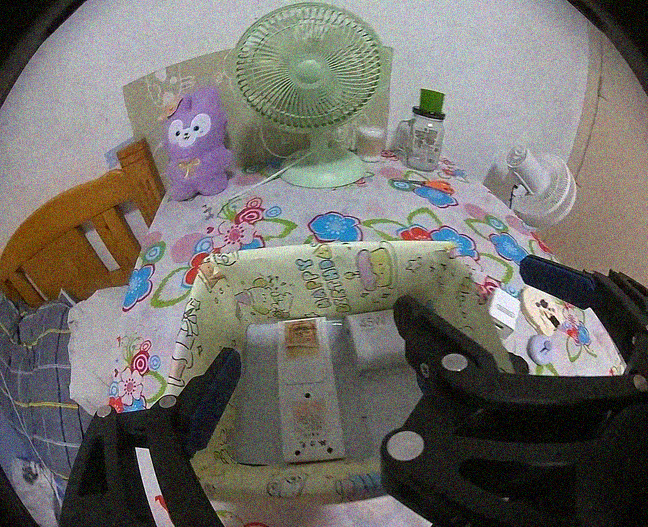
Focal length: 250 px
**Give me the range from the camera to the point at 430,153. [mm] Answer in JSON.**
{"estimate_mm": 448}

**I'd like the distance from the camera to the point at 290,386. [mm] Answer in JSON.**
{"estimate_mm": 178}

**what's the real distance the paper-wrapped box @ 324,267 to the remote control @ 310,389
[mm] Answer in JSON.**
{"estimate_mm": 93}

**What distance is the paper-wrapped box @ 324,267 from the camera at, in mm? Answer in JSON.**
{"estimate_mm": 183}

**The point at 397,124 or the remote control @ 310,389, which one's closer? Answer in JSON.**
{"estimate": "remote control @ 310,389"}

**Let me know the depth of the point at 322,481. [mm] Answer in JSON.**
{"estimate_mm": 83}

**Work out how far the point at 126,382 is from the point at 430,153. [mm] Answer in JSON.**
{"estimate_mm": 641}

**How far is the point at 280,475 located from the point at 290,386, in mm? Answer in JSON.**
{"estimate_mm": 89}

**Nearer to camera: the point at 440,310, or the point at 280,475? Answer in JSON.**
{"estimate": "point at 280,475"}

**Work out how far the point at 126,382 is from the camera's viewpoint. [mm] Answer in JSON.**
{"estimate_mm": 192}

